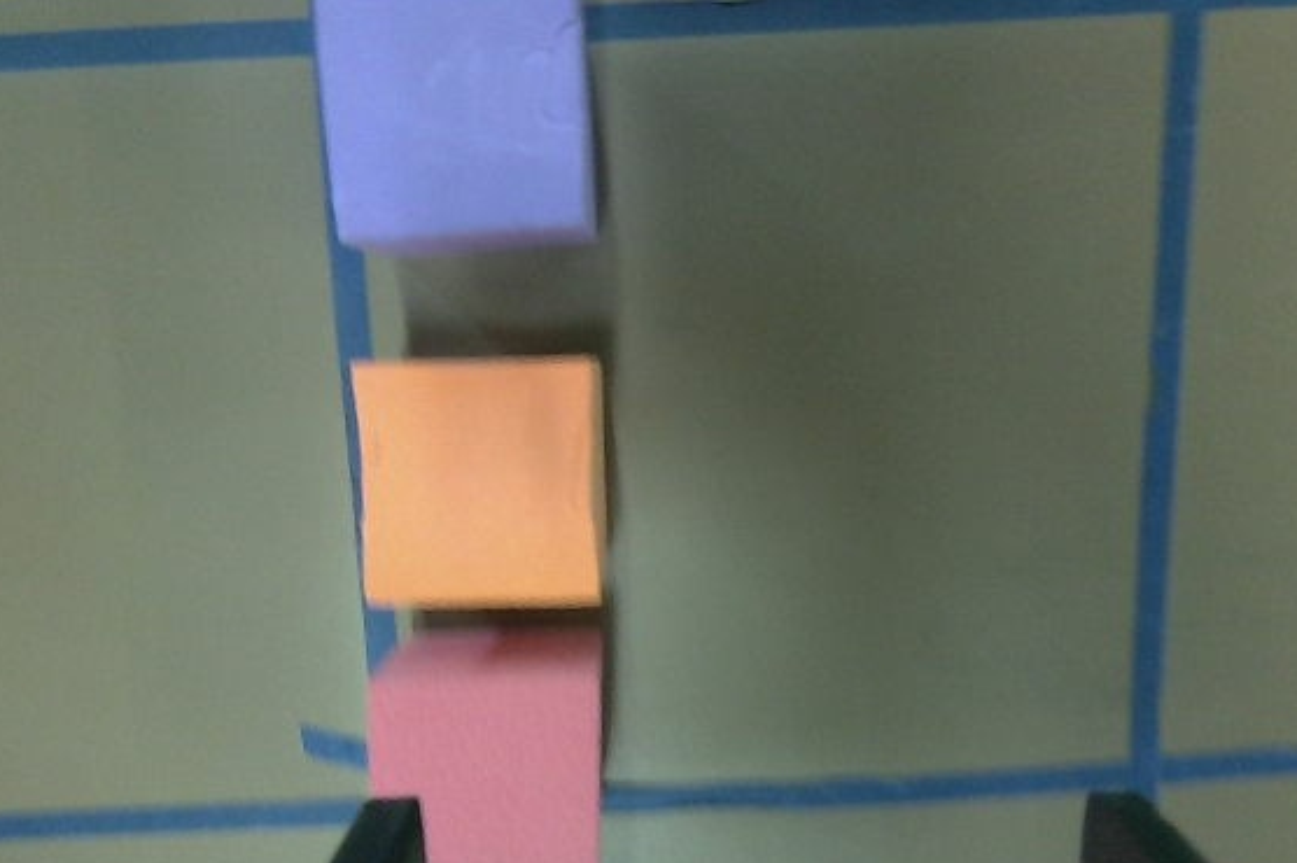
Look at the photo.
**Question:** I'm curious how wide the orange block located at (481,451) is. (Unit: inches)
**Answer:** 2.4 inches, roughly.

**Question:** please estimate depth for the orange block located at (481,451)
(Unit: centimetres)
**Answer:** The camera is 27.4 centimetres from the orange block located at (481,451).

